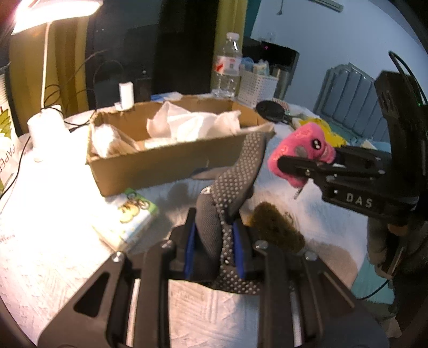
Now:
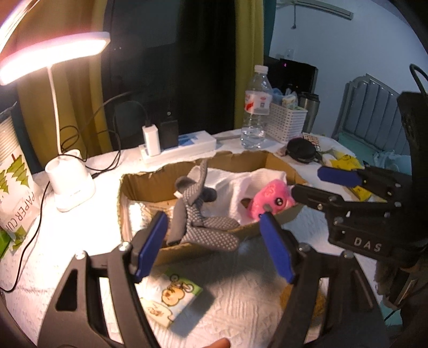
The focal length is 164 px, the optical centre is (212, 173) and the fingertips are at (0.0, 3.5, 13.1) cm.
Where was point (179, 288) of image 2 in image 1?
[135, 204]
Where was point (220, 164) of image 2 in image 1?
[186, 105]
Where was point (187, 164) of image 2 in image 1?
[155, 104]
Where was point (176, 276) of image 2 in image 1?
[134, 194]
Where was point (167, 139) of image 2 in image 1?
[141, 94]
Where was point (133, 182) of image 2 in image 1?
[105, 119]
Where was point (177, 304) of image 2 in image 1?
[131, 221]
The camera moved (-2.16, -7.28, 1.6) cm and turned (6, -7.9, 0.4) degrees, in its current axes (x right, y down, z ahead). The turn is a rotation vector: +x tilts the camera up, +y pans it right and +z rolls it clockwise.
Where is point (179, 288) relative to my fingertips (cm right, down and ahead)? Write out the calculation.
In image 1: (135, 204)
Lens distortion: too large to triangulate
Estimated depth ≈ 13.9 cm
Right of the camera ≈ -3.4 cm
Down from the camera ≈ 12.1 cm
From the fingertips = (right, down, depth) - fingertips = (-3.4, 12.1, 13.9) - (0.0, 3.5, 13.1) = (-3.4, 8.6, 0.8) cm
Between the fingers? no
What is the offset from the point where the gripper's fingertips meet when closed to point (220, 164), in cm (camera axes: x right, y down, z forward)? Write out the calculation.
In image 1: (186, 105)
Lens distortion: too large to triangulate
Estimated depth ≈ 26.9 cm
Right of the camera = (x - centre x) × depth / focal length = (220 - 212) × 26.9 / 164 = 1.3 cm
Down from the camera = (y - centre y) × depth / focal length = (164 - 173) × 26.9 / 164 = -1.5 cm
From the fingertips = (right, down, depth) - fingertips = (1.3, -1.5, 26.9) - (0.0, 3.5, 13.1) = (1.3, -5.0, 13.8) cm
Between the fingers? no
